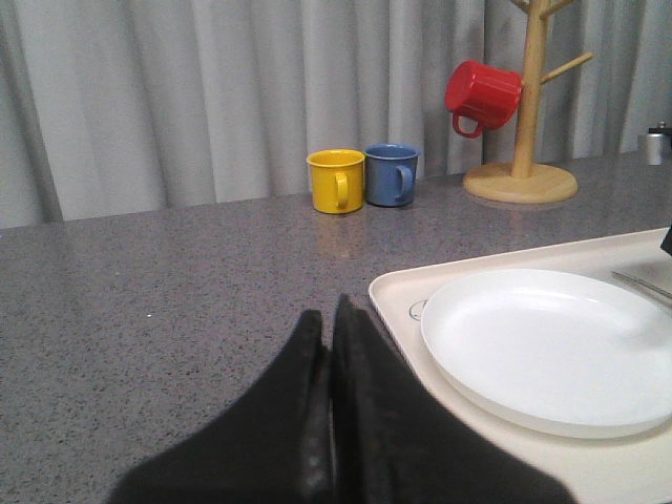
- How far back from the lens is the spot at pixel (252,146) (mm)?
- 715 millimeters
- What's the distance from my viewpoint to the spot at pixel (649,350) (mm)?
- 377 millimeters
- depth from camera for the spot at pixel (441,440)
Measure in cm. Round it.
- 7 centimeters
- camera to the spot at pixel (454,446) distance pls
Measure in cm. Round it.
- 7 centimeters
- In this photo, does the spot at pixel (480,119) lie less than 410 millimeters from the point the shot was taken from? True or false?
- False
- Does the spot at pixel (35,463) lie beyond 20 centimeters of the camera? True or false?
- True
